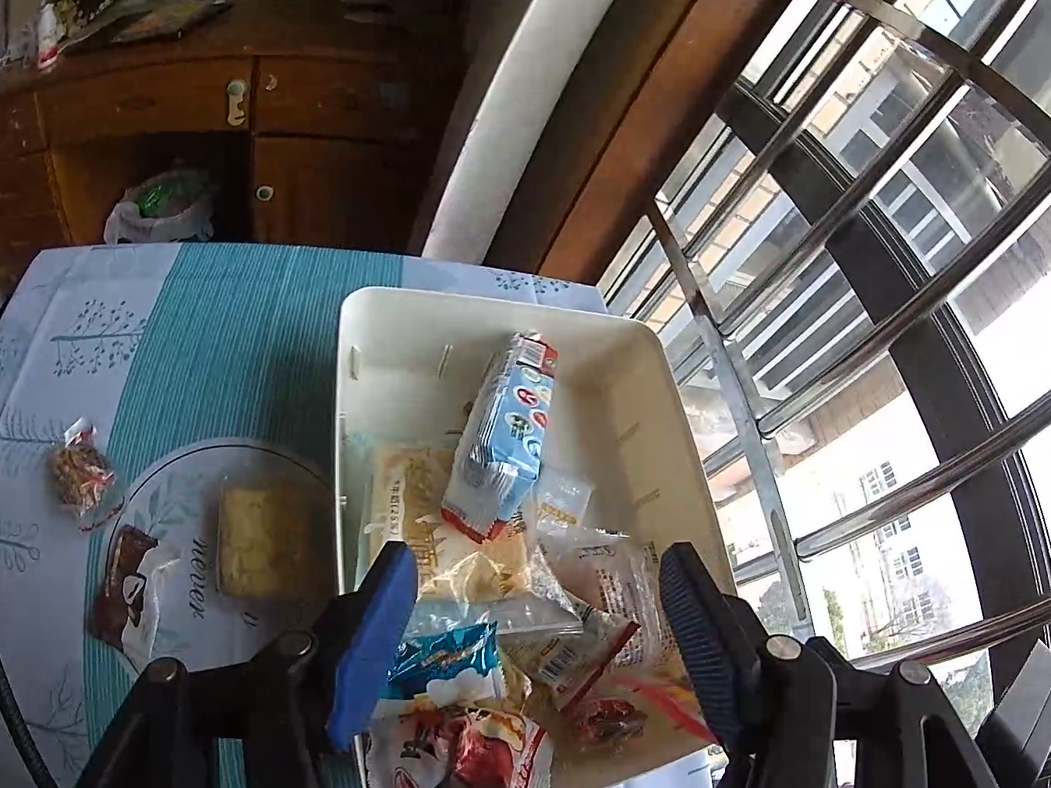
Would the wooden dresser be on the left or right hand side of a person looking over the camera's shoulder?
left

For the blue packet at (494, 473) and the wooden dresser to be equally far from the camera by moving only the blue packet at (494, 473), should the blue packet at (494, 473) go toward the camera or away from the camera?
away from the camera

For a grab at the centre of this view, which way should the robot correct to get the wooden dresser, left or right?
left

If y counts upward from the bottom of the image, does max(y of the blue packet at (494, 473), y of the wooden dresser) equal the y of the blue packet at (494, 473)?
no

